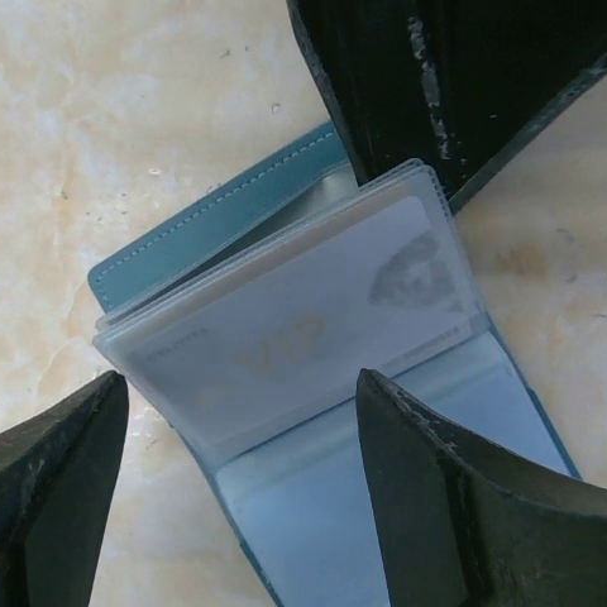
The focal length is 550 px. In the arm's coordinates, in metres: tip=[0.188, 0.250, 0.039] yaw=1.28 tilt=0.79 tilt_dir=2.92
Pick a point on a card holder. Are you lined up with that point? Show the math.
Card holder: at (309, 287)
Spot straight below the gripper: (243, 377)
Error right in the image ≈ 0.017 m
Error up in the image ≈ 0.026 m
Image right, in the arm's axes = (cos(yaw), sin(yaw)) = (cos(1.28), sin(1.28)) = (0.287, 0.958)
Image up, in the arm's axes = (-sin(yaw), cos(yaw)) = (-0.958, 0.287)
Move = error right · image right + error up · image up = 0.017 · (0.287, 0.958) + 0.026 · (-0.958, 0.287) = (-0.020, 0.024) m
Goal = tip + move = (0.188, 0.250) + (-0.020, 0.024) = (0.168, 0.274) m
Distance to move = √((-0.020)² + 0.024²) = 0.031 m
Lined up (within 0.02 m)? 0.031 ≥ 0.02, so no
